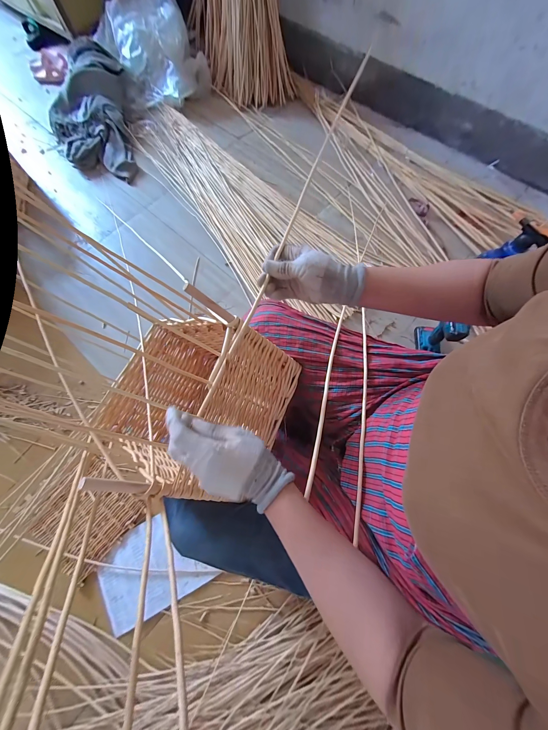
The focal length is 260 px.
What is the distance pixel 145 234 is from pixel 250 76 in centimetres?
89.1

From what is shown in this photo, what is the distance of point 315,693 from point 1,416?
1166mm

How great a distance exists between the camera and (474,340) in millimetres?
257

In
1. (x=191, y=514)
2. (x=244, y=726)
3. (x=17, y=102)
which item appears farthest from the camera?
(x=17, y=102)

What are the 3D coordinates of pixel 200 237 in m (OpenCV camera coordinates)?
(-0.308, -0.533, 1.088)

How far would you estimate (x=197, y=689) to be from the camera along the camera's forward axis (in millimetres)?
607

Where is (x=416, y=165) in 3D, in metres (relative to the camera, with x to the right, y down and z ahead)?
(0.642, -0.899, 1.173)

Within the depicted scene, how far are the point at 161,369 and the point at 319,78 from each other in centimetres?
164.1

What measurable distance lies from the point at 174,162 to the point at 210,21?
69.9 cm

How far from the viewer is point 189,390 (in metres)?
0.681

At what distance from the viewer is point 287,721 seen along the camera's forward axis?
1.874 feet

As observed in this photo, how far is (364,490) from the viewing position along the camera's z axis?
1.366ft

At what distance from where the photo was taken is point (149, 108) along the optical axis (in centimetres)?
126.9

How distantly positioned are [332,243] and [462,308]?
774 millimetres

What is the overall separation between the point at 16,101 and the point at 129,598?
7.403 ft

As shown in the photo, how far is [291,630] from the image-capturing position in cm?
64.2

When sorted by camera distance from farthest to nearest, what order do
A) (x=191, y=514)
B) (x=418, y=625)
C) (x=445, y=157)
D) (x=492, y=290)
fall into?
(x=445, y=157)
(x=191, y=514)
(x=492, y=290)
(x=418, y=625)

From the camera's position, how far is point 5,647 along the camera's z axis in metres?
0.669

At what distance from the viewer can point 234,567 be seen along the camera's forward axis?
0.415m

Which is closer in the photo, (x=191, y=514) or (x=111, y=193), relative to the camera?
(x=191, y=514)

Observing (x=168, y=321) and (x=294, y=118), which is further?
(x=294, y=118)

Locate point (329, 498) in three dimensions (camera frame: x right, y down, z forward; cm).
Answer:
(9.6, 23.1, 45.2)

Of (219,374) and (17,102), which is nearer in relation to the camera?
(219,374)
